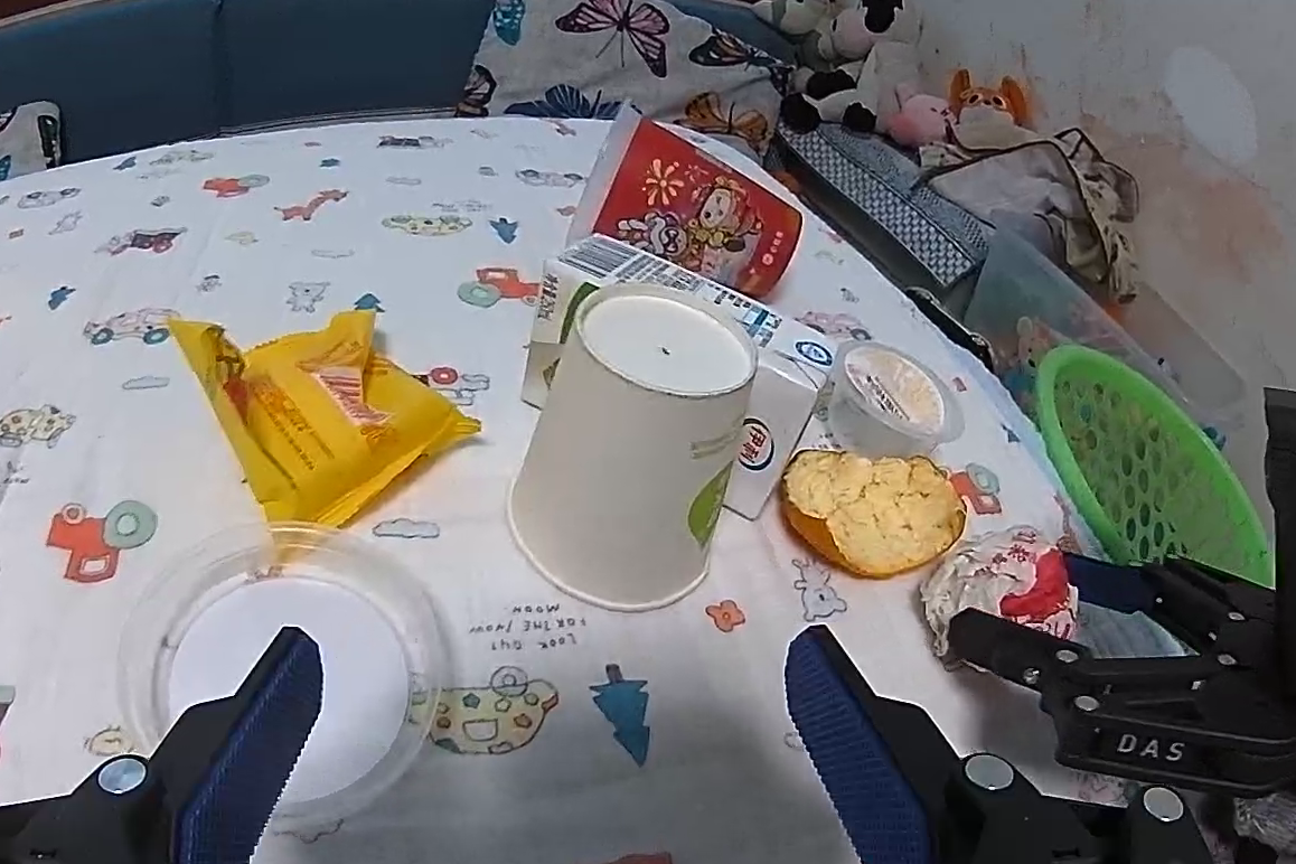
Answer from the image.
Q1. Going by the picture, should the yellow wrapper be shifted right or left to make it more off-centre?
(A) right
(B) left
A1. B

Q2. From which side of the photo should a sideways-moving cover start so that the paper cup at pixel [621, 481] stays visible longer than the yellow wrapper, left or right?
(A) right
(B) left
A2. B

